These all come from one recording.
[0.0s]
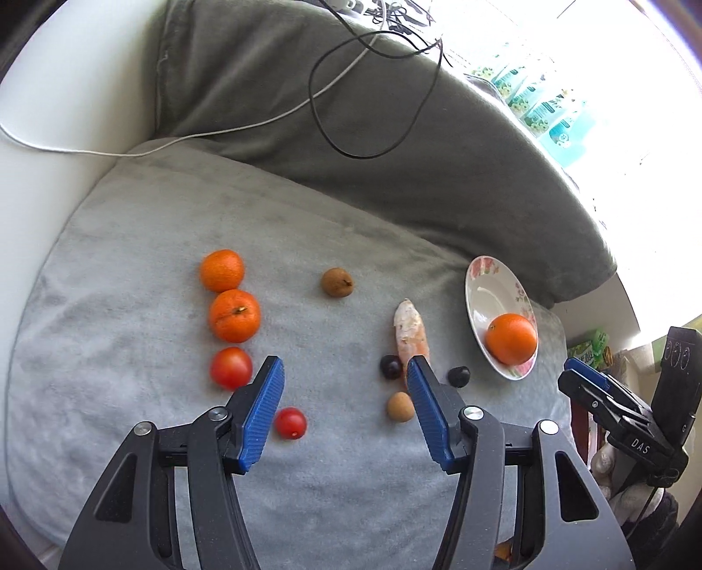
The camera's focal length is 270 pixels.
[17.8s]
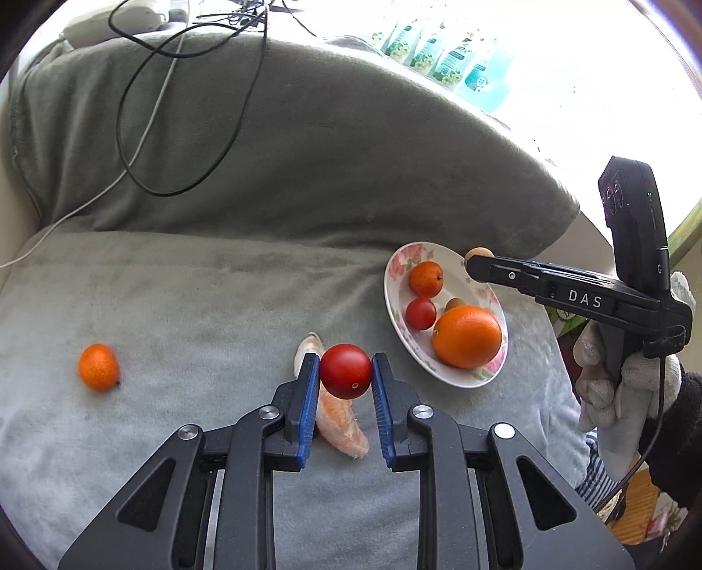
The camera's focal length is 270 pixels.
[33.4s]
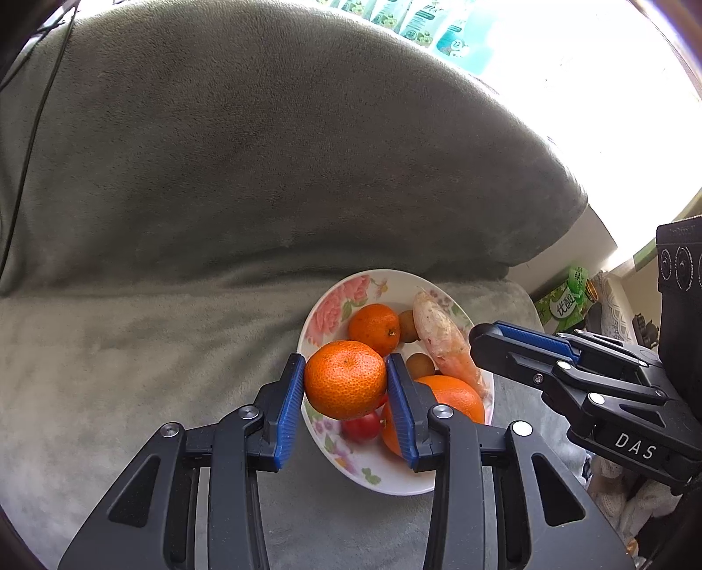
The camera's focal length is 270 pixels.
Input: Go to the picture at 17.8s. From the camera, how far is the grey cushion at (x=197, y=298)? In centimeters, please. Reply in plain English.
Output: Looks like 21.1 centimeters.
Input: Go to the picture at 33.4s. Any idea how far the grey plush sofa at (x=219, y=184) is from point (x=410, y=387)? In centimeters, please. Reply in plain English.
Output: Roughly 15.2 centimeters in a straight line.
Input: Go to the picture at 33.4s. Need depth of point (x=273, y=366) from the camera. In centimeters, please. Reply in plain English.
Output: 18.0 centimeters from the camera.
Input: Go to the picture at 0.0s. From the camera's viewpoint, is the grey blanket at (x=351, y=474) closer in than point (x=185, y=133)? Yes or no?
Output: Yes
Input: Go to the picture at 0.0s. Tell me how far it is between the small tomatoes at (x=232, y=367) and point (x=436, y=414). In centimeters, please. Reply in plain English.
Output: 14.5 centimeters
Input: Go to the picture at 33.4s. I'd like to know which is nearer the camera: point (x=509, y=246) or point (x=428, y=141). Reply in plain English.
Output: Point (x=428, y=141) is nearer.
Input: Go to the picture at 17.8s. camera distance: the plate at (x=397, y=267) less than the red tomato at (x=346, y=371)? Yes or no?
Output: No
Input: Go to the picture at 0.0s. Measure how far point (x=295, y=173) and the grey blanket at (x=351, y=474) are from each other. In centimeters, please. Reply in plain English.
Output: My estimate is 33.6 centimeters.
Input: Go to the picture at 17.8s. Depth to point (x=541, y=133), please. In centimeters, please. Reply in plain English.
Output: I'd say 97.3 centimeters.
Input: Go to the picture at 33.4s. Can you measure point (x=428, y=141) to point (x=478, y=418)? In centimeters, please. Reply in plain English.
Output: Estimated: 18.6 centimeters.
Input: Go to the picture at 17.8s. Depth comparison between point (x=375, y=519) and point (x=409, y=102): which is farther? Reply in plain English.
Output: Point (x=409, y=102) is deeper.
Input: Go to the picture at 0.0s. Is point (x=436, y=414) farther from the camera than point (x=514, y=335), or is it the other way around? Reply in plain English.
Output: My answer is point (x=514, y=335).
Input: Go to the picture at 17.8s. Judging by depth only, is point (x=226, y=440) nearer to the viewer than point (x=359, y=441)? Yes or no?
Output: Yes
